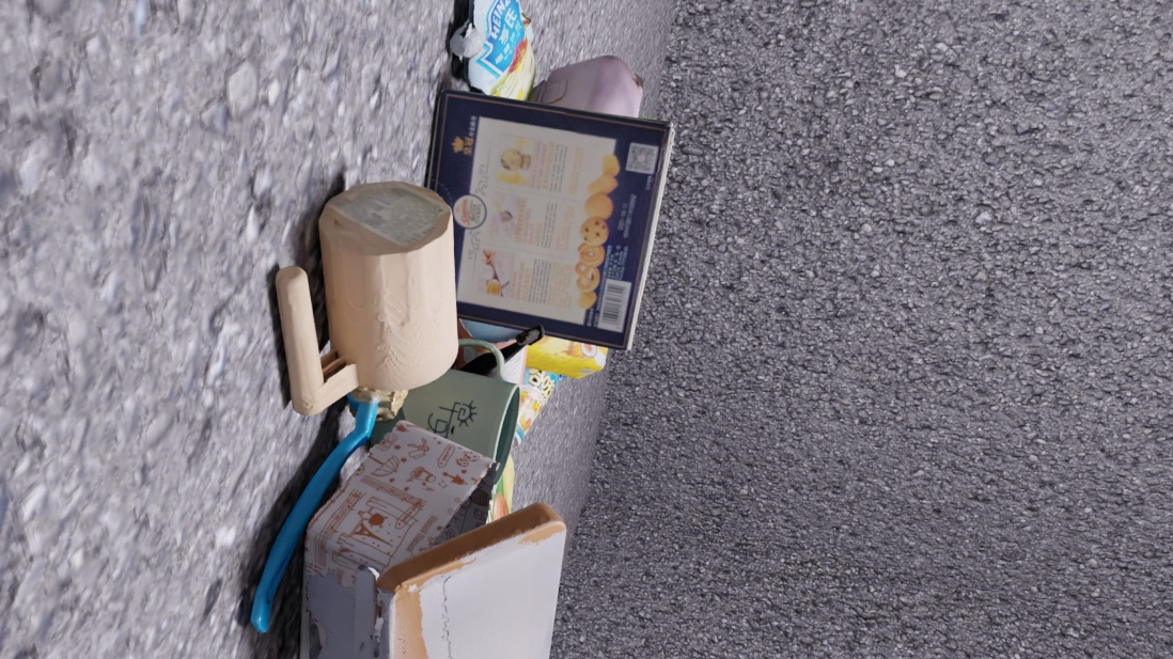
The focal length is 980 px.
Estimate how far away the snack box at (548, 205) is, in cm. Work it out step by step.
Edges: (425, 185), (658, 220)
Physical size ≈ 18.7 cm
Size in the image = √((658 − 425)² + (220 − 185)²) = 236 px
Distance = focal length × physical size / size in the image = 980 × 18.7 / 236 = 77.7 cm
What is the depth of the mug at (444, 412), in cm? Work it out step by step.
Edges: (375, 425), (504, 468)
Physical size ≈ 11.0 cm
Size in the image = √((504 − 375)² + (468 − 425)²) = 136 px
Distance = focal length × physical size / size in the image = 980 × 11.0 / 136 = 79.3 cm
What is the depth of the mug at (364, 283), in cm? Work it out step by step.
Edges: (383, 181), (385, 394)
Physical size ≈ 13.0 cm
Size in the image = √((385 − 383)² + (394 − 181)²) = 213 px
Distance = focal length × physical size / size in the image = 980 × 13.0 / 213 = 59.8 cm
